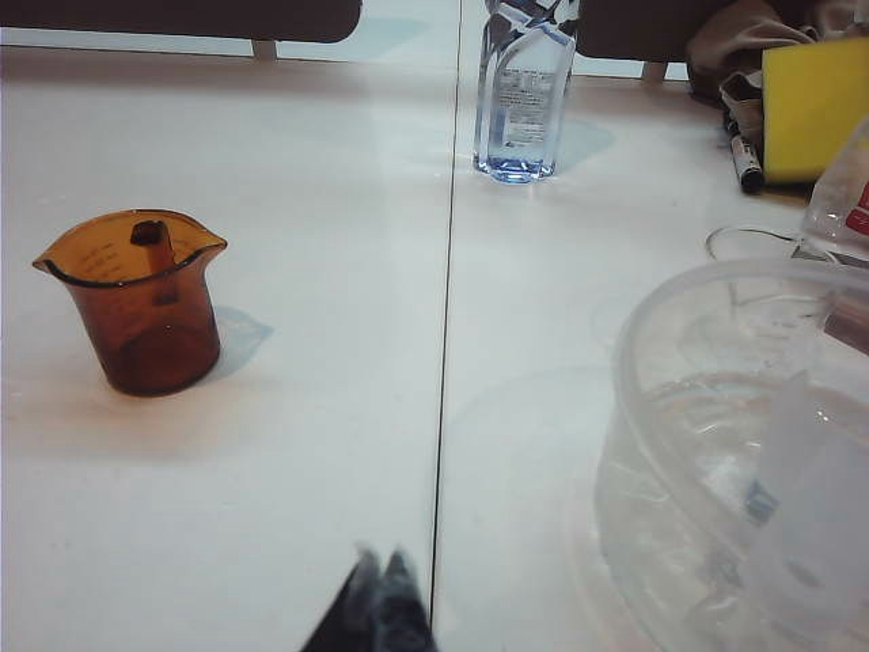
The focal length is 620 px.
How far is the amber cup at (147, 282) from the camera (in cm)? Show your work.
Real size ≈ 8.0 cm
Edges: (105, 215), (206, 373)
Size in pixels = sqrt((206 - 105)^2 + (373 - 215)^2) = 188 px
Distance = focal length * real size / size in pixels = 620 * 8.0 / 188 = 26.4 cm
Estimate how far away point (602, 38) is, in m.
0.61
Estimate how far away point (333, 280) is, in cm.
34.4
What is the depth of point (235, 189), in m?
0.42
